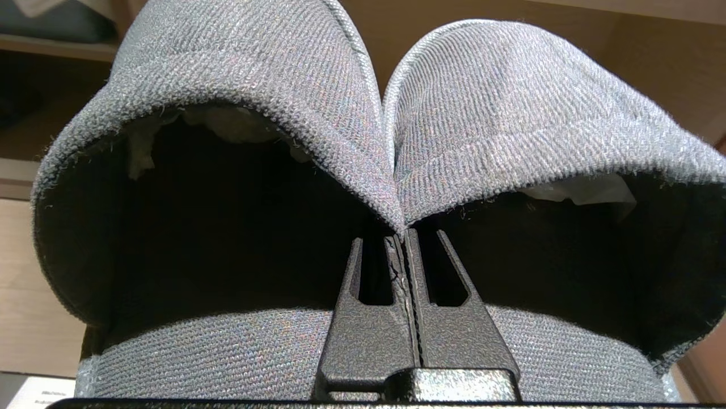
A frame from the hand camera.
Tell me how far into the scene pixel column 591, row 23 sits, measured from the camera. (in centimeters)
60.7 cm
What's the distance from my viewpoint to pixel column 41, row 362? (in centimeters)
68.1 cm
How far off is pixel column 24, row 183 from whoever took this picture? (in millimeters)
899 mm
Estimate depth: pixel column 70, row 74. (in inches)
47.2 in
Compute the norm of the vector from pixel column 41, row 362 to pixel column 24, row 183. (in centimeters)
47.3 cm
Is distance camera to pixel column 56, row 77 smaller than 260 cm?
yes
